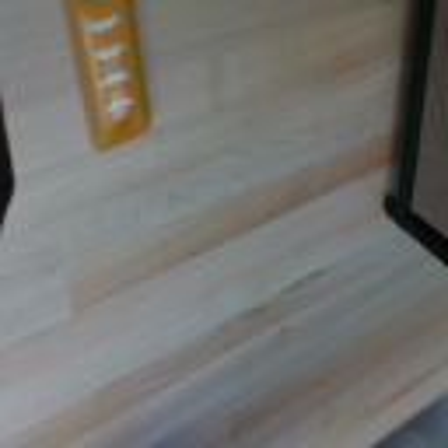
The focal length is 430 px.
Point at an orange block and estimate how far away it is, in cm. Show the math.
Location: (110, 71)
Edge pixels: (82, 76), (140, 65)
Span in pixels = √((140 − 82)² + (76 − 65)²) = 59 px
Real span ≈ 4.6 cm
Depth = focal length × real span ÷ span in pixels = 430 × 4.6 ÷ 59 = 33.5 cm
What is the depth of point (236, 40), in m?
0.405
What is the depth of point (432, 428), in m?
0.846
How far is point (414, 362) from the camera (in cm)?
69.7
